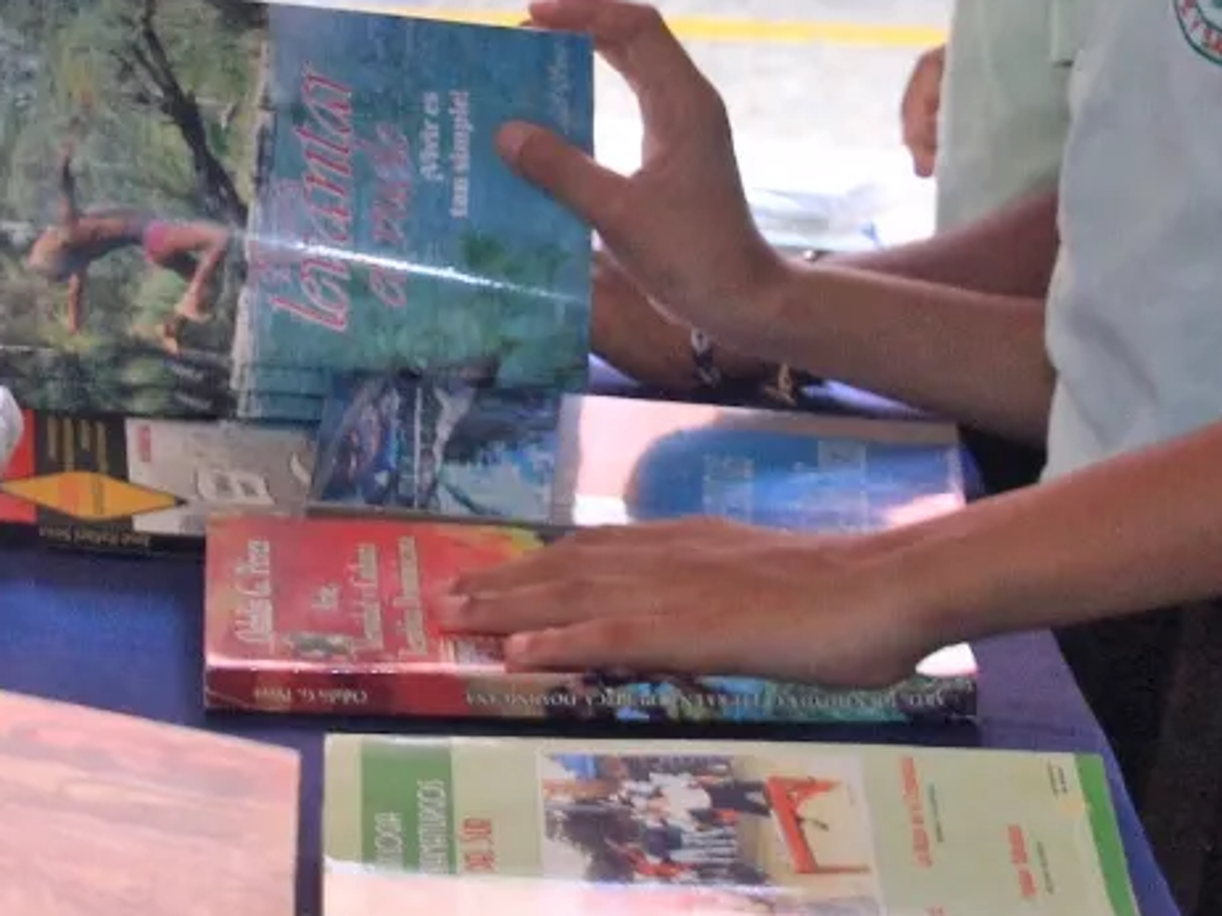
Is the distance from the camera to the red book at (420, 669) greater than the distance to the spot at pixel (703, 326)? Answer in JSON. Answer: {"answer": false}
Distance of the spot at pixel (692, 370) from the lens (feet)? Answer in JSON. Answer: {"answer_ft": 5.5}
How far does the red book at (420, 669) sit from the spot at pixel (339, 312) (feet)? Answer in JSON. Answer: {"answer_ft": 0.6}
